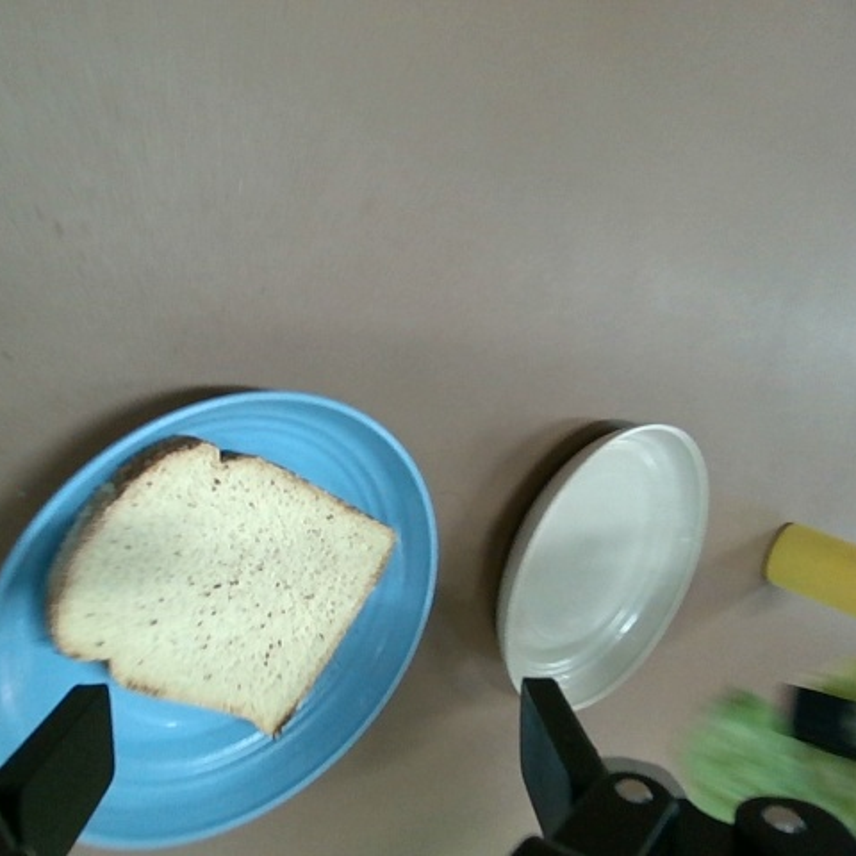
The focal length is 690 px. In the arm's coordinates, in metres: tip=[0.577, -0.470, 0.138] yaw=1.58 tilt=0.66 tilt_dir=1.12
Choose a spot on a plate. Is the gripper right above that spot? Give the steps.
Plate: at (198, 771)
Where the gripper would land: (151, 515)
Error right in the picture ~ 0.004 m
Error up in the picture ~ -0.132 m
Picture right, in the arm's axes = (cos(yaw), sin(yaw)) = (cos(1.58), sin(1.58)) = (-0.009, 1.000)
Picture up, in the arm's axes = (-sin(yaw), cos(yaw)) = (-1.000, -0.009)
Move = error right * picture right + error up * picture up = 0.004 * (-0.009, 1.000) + (-0.132) * (-1.000, -0.009) = (0.132, 0.005) m
New position = tip + move = (0.577, -0.470) + (0.132, 0.005) = (0.709, -0.465) m
Distance to move = sqrt(0.132**2 + 0.005**2) = 0.132 m
Lined up (within 0.02 m)? 0.132 >= 0.02, so no
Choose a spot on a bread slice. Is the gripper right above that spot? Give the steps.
Bread slice: at (213, 575)
Where the gripper would land: (151, 515)
Error right in the picture ~ 0.020 m
Error up in the picture ~ -0.032 m
Picture right, in the arm's axes = (cos(yaw), sin(yaw)) = (cos(1.58), sin(1.58)) = (-0.009, 1.000)
Picture up, in the arm's axes = (-sin(yaw), cos(yaw)) = (-1.000, -0.009)
Move = error right * picture right + error up * picture up = 0.020 * (-0.009, 1.000) + (-0.032) * (-1.000, -0.009) = (0.032, 0.020) m
New position = tip + move = (0.577, -0.470) + (0.032, 0.020) = (0.609, -0.450) m
Distance to move = sqrt(0.032**2 + 0.020**2) = 0.038 m
Lined up (within 0.02 m)? 0.038 >= 0.02, so no
